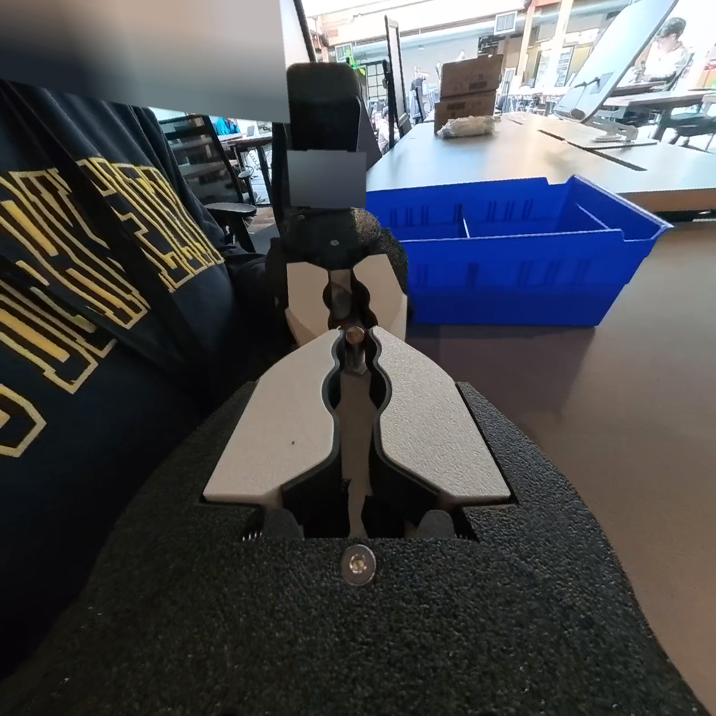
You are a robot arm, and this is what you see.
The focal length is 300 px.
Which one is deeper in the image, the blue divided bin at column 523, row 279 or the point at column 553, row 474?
The blue divided bin at column 523, row 279.

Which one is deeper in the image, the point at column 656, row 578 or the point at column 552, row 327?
The point at column 552, row 327.

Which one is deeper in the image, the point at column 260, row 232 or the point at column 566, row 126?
The point at column 260, row 232.

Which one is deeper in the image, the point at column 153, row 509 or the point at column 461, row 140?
The point at column 461, row 140.

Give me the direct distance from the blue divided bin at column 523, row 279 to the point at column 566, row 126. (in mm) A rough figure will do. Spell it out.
One thousand three hundred ninety-one millimetres.

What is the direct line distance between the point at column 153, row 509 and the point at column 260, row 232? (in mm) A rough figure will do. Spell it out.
Two thousand three hundred twenty millimetres.

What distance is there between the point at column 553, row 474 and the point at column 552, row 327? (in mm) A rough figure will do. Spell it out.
Three hundred eight millimetres.

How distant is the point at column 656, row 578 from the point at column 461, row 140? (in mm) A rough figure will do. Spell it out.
One thousand four hundred eighty-nine millimetres.

